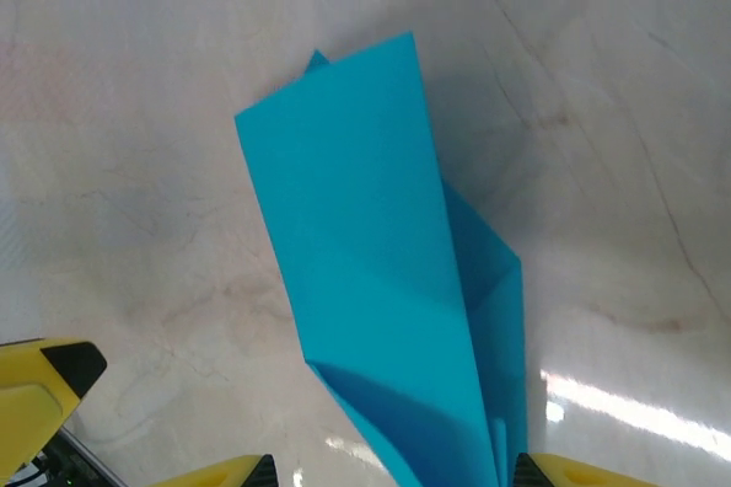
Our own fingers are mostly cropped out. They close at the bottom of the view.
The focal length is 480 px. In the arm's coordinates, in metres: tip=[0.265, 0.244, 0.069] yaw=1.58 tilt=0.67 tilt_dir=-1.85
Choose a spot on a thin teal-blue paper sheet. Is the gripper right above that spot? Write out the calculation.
Thin teal-blue paper sheet: at (402, 285)
Where the gripper would land: (509, 381)
Error right in the image ≈ -0.028 m
Error up in the image ≈ 0.025 m
Image right, in the arm's axes = (cos(yaw), sin(yaw)) = (cos(1.58), sin(1.58)) = (-0.009, 1.000)
Image up, in the arm's axes = (-sin(yaw), cos(yaw)) = (-1.000, -0.009)
Move = error right · image right + error up · image up = -0.028 · (-0.009, 1.000) + 0.025 · (-1.000, -0.009) = (-0.025, -0.028) m
New position = tip + move = (0.265, 0.244) + (-0.025, -0.028) = (0.240, 0.216) m
Distance to move = √((-0.025)² + (-0.028)²) = 0.038 m
Lined up (within 0.02 m)? 0.038 ≥ 0.02, so no
